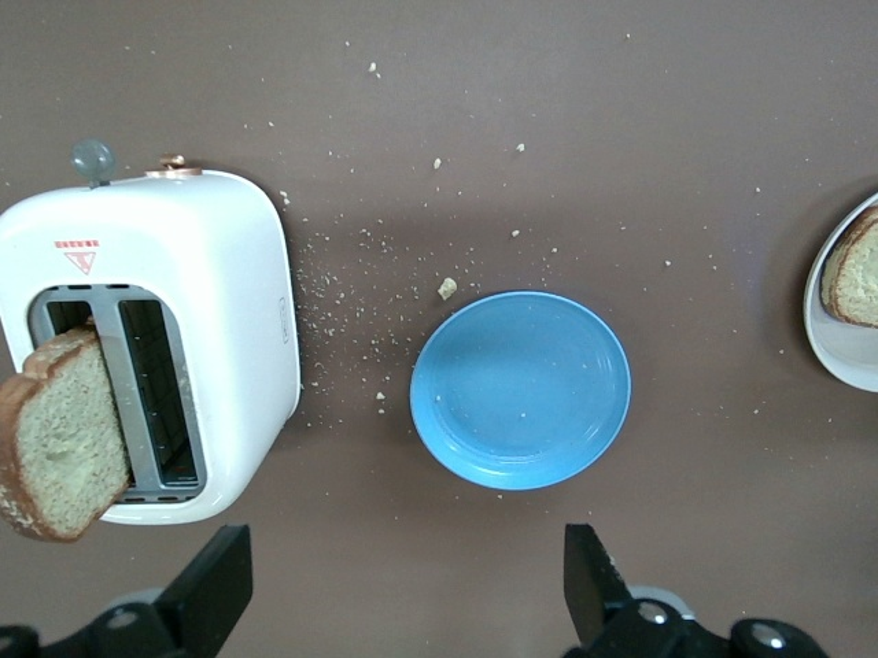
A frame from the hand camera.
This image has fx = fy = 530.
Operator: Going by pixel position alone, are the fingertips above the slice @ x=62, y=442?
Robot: No.
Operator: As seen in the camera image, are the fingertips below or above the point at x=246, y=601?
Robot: The fingertips appear above the point at x=246, y=601 in the camera image.
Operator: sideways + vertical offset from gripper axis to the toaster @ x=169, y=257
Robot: It's 14.3 cm to the left and 9.4 cm up.
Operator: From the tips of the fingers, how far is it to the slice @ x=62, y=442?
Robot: That's about 23.8 cm.
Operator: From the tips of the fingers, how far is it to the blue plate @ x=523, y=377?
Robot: That's about 33.6 cm.
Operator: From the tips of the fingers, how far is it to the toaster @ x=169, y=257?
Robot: That's about 22.1 cm.
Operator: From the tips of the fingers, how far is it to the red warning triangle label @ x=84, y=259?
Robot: That's about 25.0 cm.
